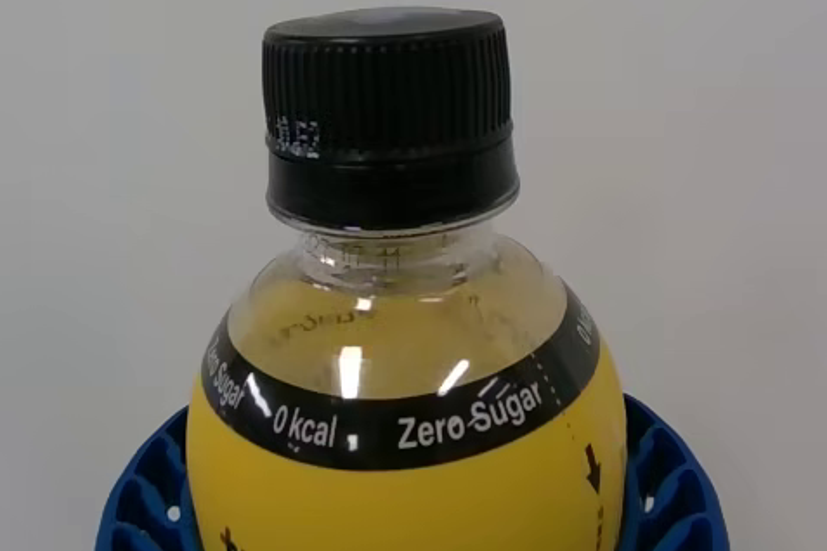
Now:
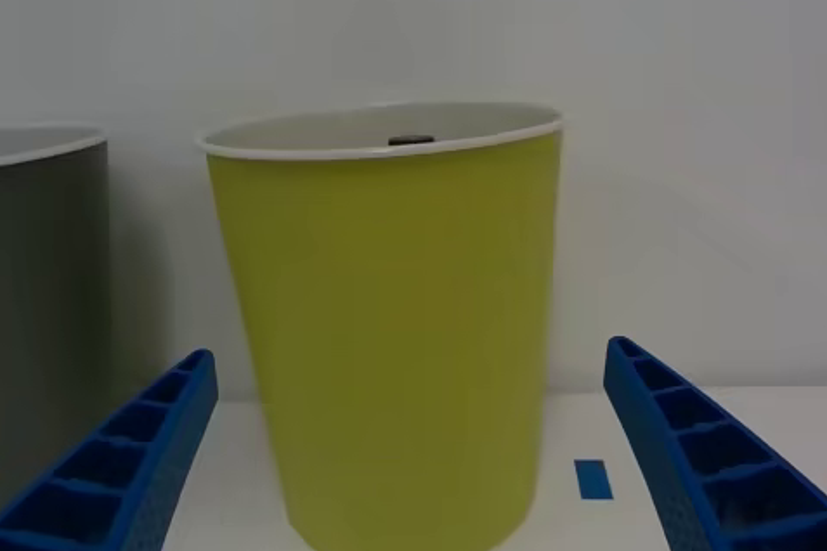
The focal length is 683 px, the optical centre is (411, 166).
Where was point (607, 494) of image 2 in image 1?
out of view
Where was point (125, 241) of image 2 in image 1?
out of view
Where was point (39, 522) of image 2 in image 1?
on the gripper
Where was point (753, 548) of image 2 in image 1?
on the gripper
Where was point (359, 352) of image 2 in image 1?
out of view
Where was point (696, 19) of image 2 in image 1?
out of view
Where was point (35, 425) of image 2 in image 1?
out of view
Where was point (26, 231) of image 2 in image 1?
out of view
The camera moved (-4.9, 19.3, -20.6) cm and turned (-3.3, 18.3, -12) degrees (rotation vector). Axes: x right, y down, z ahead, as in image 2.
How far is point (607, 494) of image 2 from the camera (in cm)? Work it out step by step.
In image 1: out of view, so can't triangulate
Depth ≈ 41.2 cm
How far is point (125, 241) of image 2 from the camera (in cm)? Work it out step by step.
In image 1: out of view, so can't triangulate
Depth ≈ 51.9 cm
